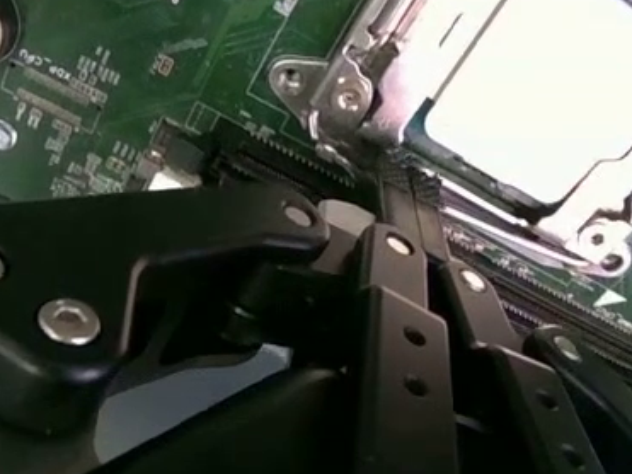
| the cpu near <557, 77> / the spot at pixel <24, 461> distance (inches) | 4.7 |
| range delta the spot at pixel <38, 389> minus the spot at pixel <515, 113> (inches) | -2.9 |
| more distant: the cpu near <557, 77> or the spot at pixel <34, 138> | spot at pixel <34, 138> |
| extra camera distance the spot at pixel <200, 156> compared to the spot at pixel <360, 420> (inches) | 2.7 |
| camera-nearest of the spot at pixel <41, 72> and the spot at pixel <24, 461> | spot at pixel <24, 461> |
